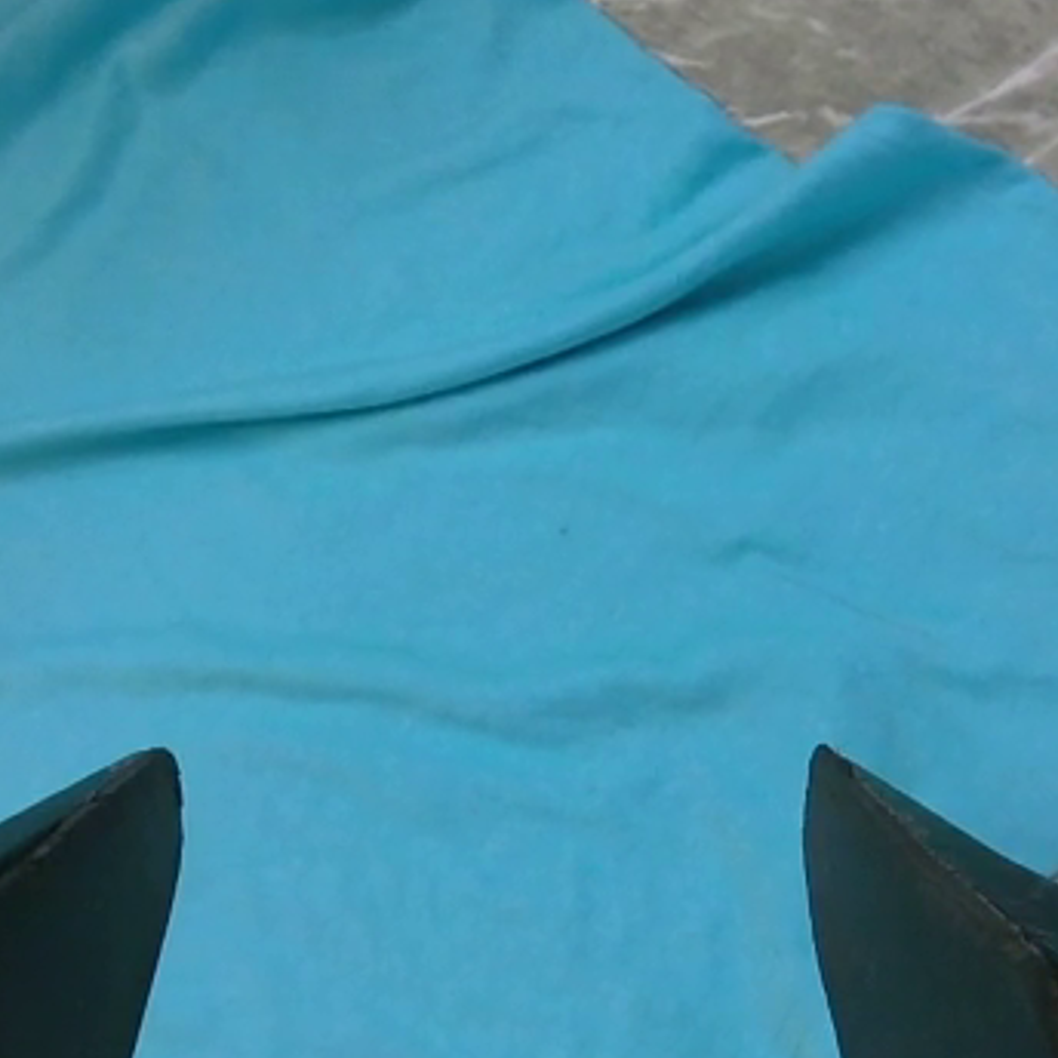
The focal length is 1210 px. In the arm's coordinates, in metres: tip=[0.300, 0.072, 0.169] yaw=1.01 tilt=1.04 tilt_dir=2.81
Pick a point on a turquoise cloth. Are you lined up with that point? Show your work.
Turquoise cloth: pixel (213, 333)
Spot straight below the gripper: (742, 784)
Gap right in the image ≈ -0.159 m
Gap up in the image ≈ 0.134 m
Image right, in the arm's axes = (cos(yaw), sin(yaw)) = (cos(1.01), sin(1.01)) = (0.532, 0.847)
Image up, in the arm's axes = (-sin(yaw), cos(yaw)) = (-0.847, 0.532)
Move = gap right · image right + gap up · image up = -0.159 · (0.532, 0.847) + 0.134 · (-0.847, 0.532) = (-0.198, -0.063) m
Goal = tip + move = (0.300, 0.072) + (-0.198, -0.063) = (0.102, 0.009) m
Distance to move = √((-0.198)² + (-0.063)²) = 0.208 m
Lined up (within 0.02 m)? 0.208 ≥ 0.02, so no
